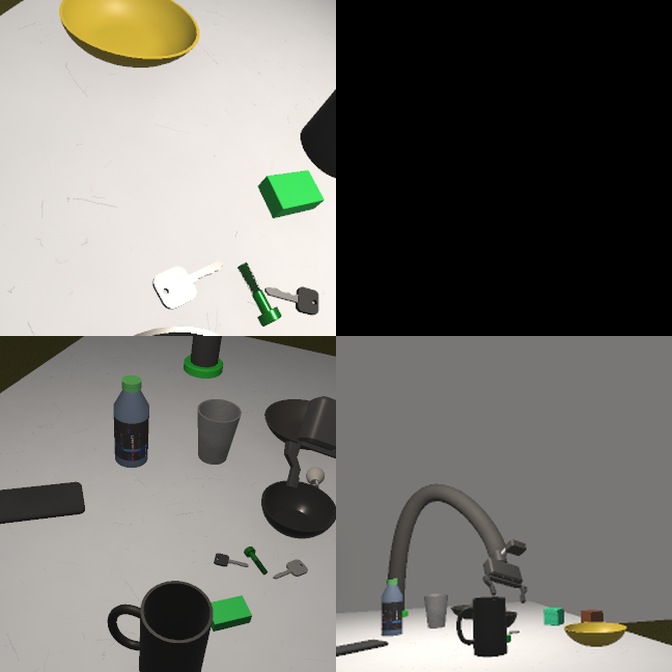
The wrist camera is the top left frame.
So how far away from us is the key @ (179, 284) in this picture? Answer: The key @ (179, 284) has a depth from the camera of 21.9 cm.
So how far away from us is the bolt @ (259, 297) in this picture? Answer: The bolt @ (259, 297) has a depth from the camera of 22.1 cm.
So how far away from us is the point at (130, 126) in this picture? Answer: The point at (130, 126) has a depth from the camera of 28.8 cm.
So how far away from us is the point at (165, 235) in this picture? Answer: The point at (165, 235) has a depth from the camera of 24.0 cm.
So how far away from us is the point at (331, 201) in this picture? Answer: The point at (331, 201) has a depth from the camera of 30.9 cm.
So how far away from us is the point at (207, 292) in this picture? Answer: The point at (207, 292) has a depth from the camera of 22.4 cm.
